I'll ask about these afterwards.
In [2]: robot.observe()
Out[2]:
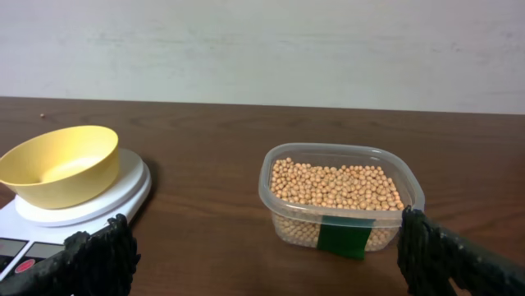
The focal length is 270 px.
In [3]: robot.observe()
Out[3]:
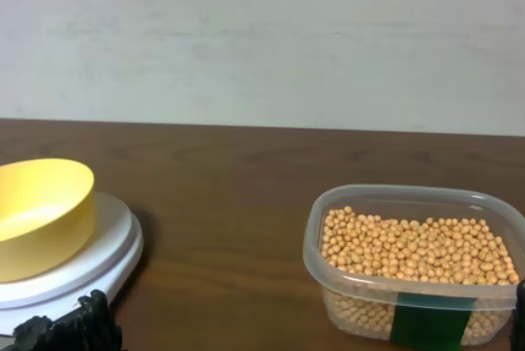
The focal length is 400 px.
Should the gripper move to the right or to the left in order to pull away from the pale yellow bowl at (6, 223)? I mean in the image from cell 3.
right

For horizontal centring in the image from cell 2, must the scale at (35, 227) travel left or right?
right

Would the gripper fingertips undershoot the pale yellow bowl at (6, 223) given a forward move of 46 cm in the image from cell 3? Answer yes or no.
no

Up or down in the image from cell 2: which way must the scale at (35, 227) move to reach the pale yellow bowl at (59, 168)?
up

